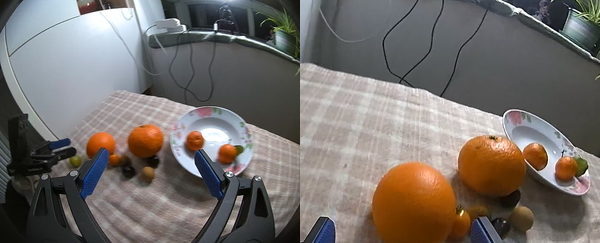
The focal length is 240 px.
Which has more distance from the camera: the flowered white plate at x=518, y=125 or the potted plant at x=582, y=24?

the potted plant

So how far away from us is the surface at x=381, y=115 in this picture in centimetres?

~29.8 centimeters

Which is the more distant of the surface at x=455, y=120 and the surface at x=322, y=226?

the surface at x=455, y=120

